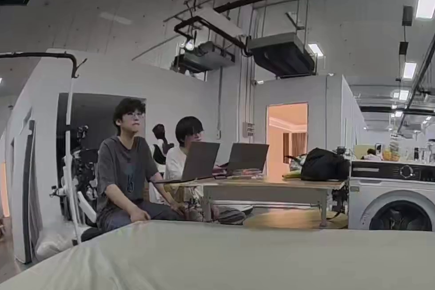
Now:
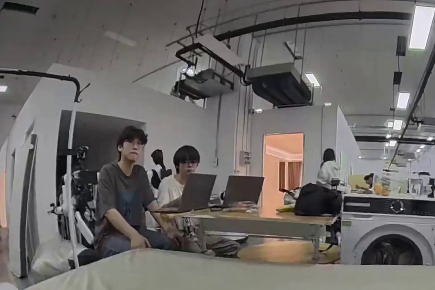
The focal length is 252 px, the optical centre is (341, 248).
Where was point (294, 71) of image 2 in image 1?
[297, 41]
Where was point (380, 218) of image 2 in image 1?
[388, 184]
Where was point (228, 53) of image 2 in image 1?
[228, 25]
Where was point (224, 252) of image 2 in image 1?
[229, 221]
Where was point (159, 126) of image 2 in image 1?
[159, 103]
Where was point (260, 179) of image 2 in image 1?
[265, 146]
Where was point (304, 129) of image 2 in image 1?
[308, 100]
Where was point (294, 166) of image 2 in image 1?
[299, 138]
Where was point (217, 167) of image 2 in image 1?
[220, 139]
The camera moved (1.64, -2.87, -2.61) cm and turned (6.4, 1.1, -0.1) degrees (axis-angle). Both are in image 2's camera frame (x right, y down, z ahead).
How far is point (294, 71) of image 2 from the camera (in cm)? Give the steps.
In image 1: (297, 41)
Lens distortion: too large to triangulate
Depth: about 445.7 cm
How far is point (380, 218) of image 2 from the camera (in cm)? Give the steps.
In image 1: (388, 184)
Lens distortion: small
Without the rotation = (388, 184) rotated by (-6.4, -1.1, 0.1) degrees = (382, 213)
Disparity in y = 213 - 218 = -5 px, too small to triangulate
Depth: about 133.0 cm
